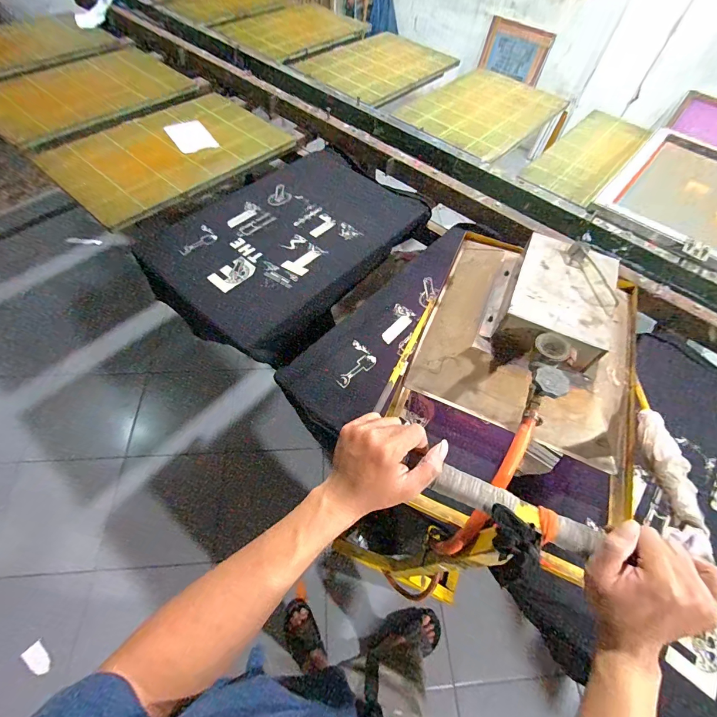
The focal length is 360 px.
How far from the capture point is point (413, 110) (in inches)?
49.66

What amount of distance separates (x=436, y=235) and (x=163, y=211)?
0.701 meters

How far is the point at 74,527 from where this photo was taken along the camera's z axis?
4.770ft

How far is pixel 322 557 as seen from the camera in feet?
4.398

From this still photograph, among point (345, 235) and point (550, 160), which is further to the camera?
point (550, 160)

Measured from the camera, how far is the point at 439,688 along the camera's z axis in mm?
1149

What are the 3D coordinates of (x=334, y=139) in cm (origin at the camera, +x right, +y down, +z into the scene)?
(-7.3, -66.9, 110.2)

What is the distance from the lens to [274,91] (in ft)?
3.871

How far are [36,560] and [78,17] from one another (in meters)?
2.177

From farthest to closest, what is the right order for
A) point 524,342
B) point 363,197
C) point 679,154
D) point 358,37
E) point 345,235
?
point 358,37 > point 679,154 > point 363,197 > point 345,235 > point 524,342

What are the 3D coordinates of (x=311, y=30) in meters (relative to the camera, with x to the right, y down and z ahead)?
(-0.209, -1.467, 1.615)

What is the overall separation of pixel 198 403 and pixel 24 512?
763 millimetres

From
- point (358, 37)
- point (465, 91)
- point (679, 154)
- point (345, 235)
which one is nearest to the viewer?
point (345, 235)

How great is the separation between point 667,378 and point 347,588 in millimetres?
1199

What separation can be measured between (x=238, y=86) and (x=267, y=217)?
83.4 cm

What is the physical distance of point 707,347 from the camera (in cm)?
77.8

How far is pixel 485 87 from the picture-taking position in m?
1.358

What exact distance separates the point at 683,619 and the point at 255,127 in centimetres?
149.4

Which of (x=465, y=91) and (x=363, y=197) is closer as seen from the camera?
(x=363, y=197)

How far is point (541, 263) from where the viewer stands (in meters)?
0.589

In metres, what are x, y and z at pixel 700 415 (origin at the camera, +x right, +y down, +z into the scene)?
(0.773, 0.129, 0.814)

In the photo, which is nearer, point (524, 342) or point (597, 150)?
point (524, 342)

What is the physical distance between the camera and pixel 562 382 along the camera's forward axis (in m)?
0.445
